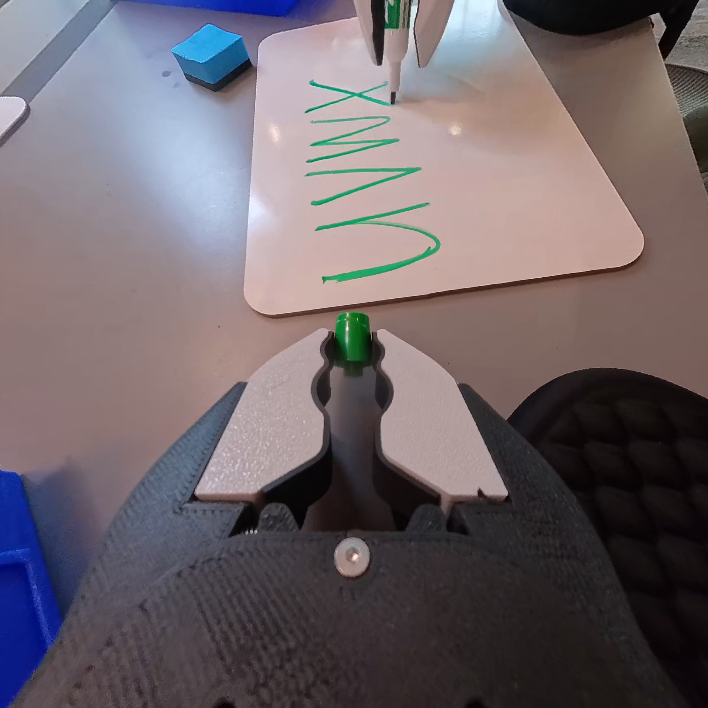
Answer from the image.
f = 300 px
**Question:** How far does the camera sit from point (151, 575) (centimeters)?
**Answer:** 5.1 centimeters.

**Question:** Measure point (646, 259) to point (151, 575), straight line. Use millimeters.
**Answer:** 242 millimeters.

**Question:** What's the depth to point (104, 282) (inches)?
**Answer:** 7.8 inches.

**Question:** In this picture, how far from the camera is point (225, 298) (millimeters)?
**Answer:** 183 millimeters.

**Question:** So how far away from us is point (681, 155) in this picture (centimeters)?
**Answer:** 18.7 centimeters.

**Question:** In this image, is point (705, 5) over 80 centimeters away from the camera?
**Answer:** Yes.

